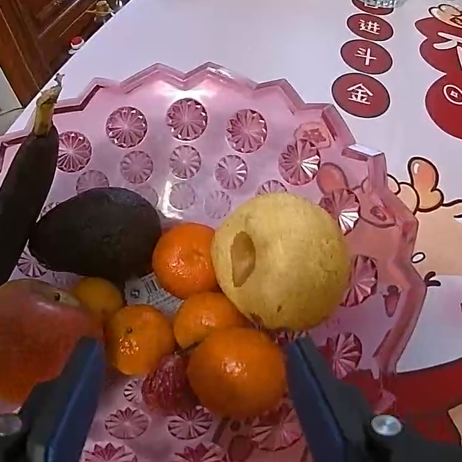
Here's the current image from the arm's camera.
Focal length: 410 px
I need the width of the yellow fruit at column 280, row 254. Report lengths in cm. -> Width-wise, the yellow fruit at column 280, row 254 comes in at 6.7cm.
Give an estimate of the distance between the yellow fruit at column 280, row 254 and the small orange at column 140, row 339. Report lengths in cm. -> The segment joining the yellow fruit at column 280, row 254 and the small orange at column 140, row 339 has a length of 8.7cm.
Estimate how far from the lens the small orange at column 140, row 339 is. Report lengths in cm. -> The distance between the camera and the small orange at column 140, row 339 comes out to 20.7cm.
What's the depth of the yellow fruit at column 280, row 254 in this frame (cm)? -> The distance between the camera and the yellow fruit at column 280, row 254 comes out to 17.2cm.
